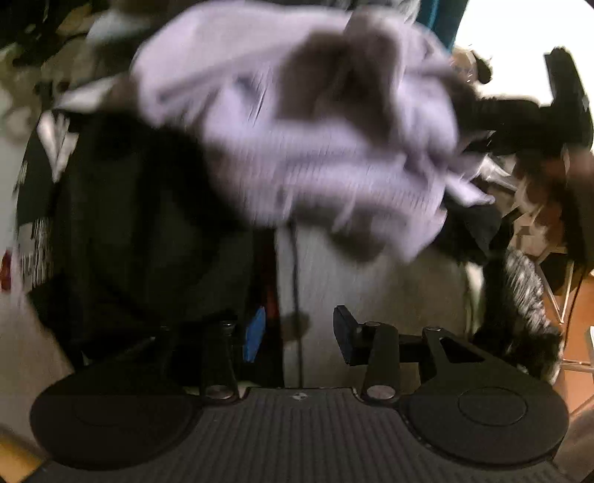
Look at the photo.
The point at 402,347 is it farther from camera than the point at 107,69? no
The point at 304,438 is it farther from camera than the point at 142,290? no
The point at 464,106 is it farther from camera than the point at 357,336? yes
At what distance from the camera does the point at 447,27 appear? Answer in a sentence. It's roughly 10.0 inches from the lens.
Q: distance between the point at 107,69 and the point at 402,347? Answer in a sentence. The distance is about 13.9 inches.
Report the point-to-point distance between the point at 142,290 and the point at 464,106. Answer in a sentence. I'd say 9.4 inches.
